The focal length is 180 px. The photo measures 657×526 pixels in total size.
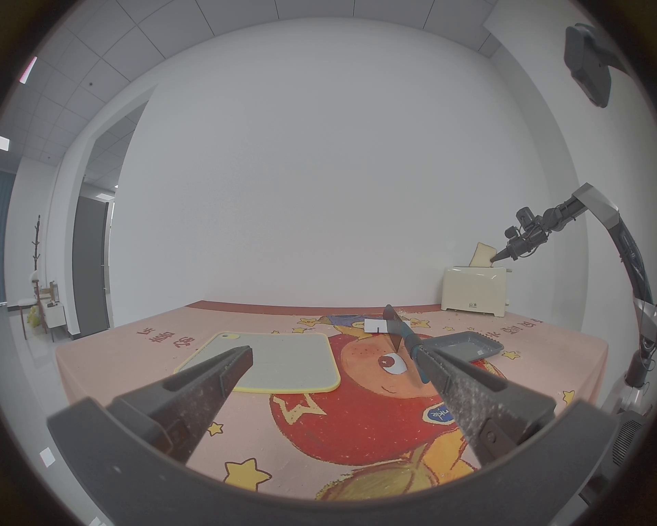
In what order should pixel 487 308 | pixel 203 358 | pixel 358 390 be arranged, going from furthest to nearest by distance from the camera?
pixel 487 308, pixel 203 358, pixel 358 390

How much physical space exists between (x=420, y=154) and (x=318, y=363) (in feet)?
2.695

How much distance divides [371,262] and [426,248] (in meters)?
0.239

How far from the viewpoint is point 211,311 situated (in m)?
0.520

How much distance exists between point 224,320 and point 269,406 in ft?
1.190

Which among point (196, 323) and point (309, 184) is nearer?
point (196, 323)

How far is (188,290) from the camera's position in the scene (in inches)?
25.37

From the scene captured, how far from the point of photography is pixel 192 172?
0.623 meters

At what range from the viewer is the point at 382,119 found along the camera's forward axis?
0.608 m

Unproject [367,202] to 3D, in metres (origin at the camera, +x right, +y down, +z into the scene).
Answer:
(0.151, -0.224, 0.646)

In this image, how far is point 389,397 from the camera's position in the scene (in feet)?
0.612

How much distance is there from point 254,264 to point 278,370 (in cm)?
48.1

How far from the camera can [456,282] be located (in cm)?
53.0

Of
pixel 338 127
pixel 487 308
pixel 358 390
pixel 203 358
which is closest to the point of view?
pixel 358 390

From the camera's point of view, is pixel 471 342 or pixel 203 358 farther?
pixel 471 342

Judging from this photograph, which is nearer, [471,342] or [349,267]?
[471,342]

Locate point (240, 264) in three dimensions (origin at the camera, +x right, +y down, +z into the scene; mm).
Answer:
(-338, 12, 649)

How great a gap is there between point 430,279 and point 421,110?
2.511 feet

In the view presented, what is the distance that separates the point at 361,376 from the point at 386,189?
63.3 cm

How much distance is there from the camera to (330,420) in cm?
15.4

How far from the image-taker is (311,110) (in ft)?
1.981

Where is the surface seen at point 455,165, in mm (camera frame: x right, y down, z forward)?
(570, -431, 628)

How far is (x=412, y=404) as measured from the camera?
0.167 m
